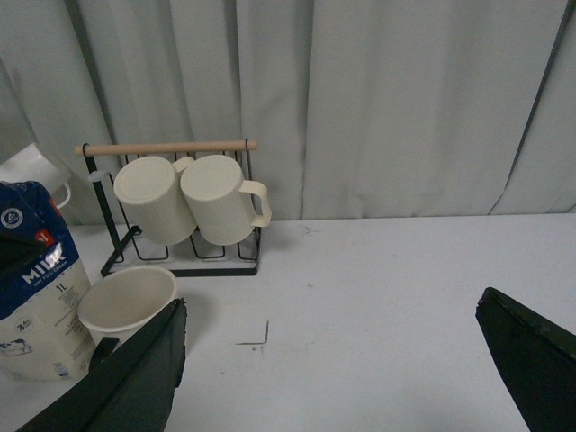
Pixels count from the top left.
Based on the image, is the cup less than 200 mm across? Return a boolean. -> true
The small white mug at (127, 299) doesn't move. Which way, right or left, does the cup need to travel in the image to reach it? -> left
Against the small white mug, is the cup down or up in the picture? -> up
Looking at this image, is the rack at (217, 261) placed to the right or the left of the small white mug? -> right
To land on the rack at (217, 261), should the cup move up or down on screen? -> down
